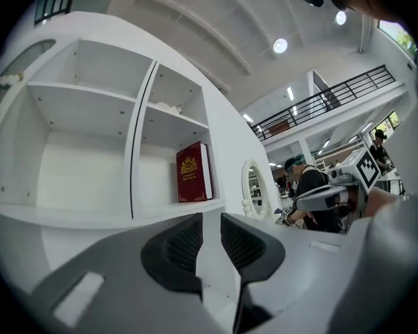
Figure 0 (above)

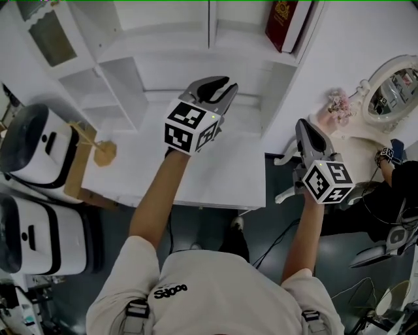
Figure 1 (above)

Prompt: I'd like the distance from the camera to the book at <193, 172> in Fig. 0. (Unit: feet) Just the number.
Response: 1.3

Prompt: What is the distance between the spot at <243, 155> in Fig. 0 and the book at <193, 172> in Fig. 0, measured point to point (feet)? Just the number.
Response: 3.0

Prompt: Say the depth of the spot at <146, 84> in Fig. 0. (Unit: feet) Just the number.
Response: 0.9

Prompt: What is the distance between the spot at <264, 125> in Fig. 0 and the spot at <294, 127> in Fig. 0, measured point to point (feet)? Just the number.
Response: 4.5

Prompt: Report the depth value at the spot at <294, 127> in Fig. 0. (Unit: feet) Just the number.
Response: 9.5

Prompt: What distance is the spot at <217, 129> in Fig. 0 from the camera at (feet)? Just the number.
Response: 3.0

